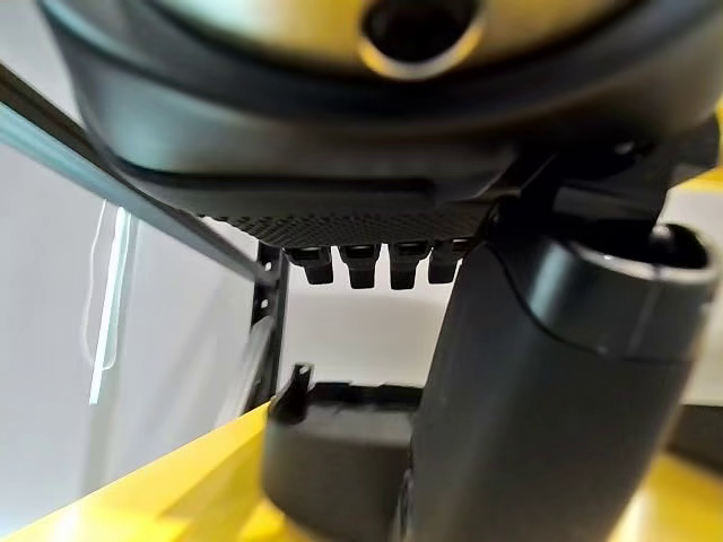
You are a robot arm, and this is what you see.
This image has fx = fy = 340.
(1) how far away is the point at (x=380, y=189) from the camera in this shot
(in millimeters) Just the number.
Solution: 62
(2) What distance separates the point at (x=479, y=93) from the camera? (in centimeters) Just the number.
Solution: 5.0
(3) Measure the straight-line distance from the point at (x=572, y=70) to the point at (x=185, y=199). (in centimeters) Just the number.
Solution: 6.7
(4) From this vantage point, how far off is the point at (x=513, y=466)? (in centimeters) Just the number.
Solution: 6.8
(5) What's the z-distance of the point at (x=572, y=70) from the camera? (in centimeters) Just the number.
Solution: 4.8
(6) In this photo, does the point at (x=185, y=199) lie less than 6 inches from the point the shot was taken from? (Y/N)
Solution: Y
